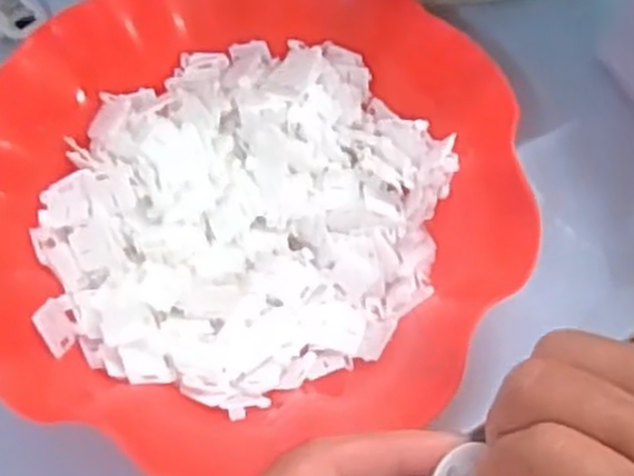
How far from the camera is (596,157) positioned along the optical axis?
42.4cm

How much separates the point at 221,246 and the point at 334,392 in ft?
0.27

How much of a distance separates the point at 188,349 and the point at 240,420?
0.04 metres

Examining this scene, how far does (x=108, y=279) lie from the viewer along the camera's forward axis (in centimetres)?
38.3

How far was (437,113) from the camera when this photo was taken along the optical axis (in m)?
0.40

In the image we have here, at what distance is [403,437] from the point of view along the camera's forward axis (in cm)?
25.5

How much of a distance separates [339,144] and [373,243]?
48 mm

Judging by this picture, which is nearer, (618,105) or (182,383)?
(182,383)

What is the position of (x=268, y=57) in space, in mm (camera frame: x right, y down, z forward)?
(-22, -84, 423)

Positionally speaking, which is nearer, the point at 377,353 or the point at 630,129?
the point at 377,353

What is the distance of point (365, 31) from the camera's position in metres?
0.40

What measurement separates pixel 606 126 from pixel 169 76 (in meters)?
0.21

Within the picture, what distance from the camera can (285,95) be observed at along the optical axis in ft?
1.33

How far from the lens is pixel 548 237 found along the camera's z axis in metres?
0.41

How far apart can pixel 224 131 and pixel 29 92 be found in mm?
83

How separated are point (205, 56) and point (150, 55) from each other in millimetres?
24

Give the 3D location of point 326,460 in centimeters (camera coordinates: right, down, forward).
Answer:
(0.3, 6.2, 24.6)

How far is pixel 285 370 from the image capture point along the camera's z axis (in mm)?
378

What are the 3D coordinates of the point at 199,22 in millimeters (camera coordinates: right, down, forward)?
(-52, -97, 412)

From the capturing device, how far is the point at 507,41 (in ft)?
1.49

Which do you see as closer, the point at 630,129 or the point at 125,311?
the point at 125,311
